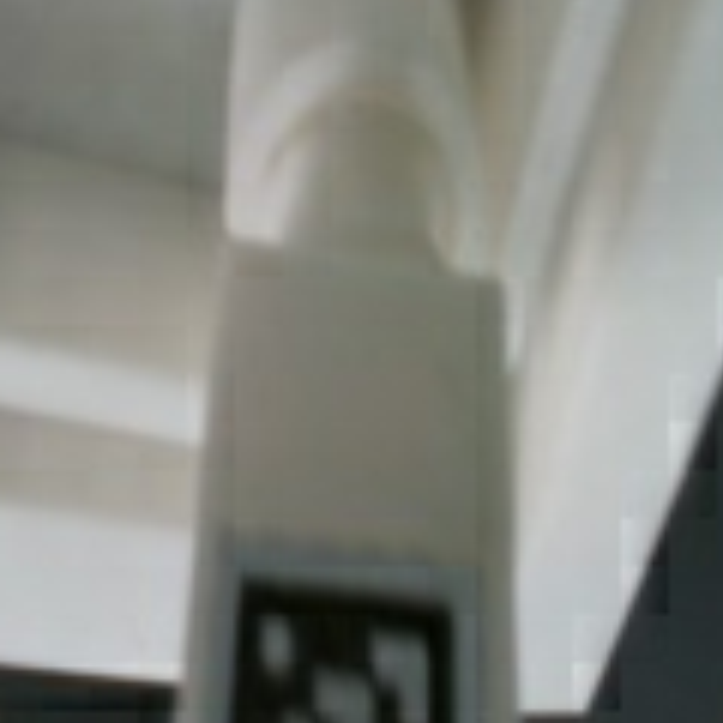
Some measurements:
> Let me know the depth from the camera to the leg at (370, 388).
94 mm.
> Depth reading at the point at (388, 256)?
103 mm.
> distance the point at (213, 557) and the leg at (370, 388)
18 mm.
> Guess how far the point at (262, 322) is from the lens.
95 mm.
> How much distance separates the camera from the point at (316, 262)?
97 mm.
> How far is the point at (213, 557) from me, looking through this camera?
87 mm.
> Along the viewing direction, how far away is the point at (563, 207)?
126 mm.
